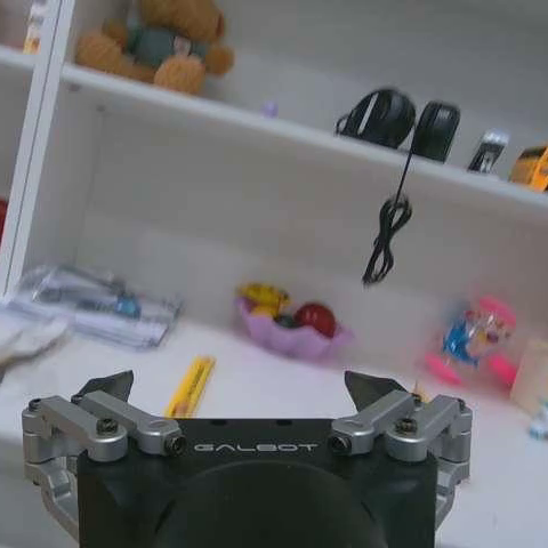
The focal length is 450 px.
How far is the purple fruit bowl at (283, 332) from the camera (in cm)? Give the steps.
Actual span: about 16.1 cm
Edges: (243, 321), (338, 347)
Apparent span = sqrt((338 - 243)^2 + (347 - 321)^2) = 98 px
Distance from the camera = focal length * actual span / apparent span = 450 * 16.1 / 98 = 73.9 cm
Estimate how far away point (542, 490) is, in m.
0.481
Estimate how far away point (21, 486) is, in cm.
35.5
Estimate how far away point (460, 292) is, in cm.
89.5
